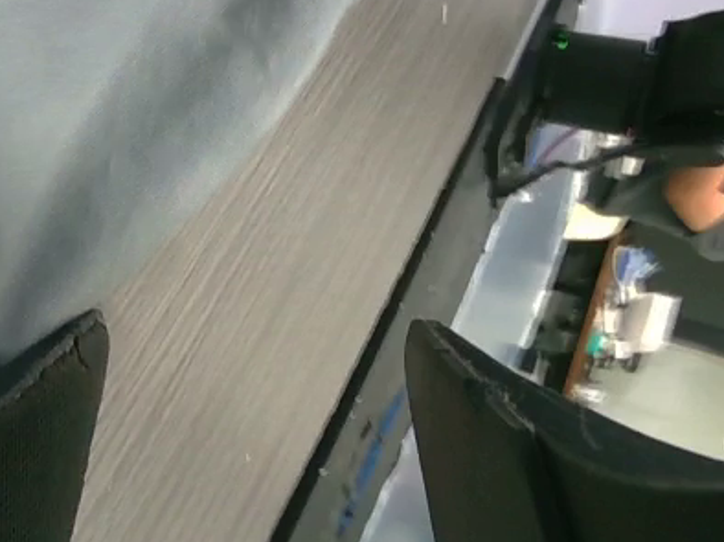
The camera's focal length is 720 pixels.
camera range to pixel 98,537 = 17 cm
pixel 675,283 observed depth = 316 cm
pixel 686,353 / pixel 247,403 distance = 333 cm
pixel 675,283 / pixel 390,265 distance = 310 cm
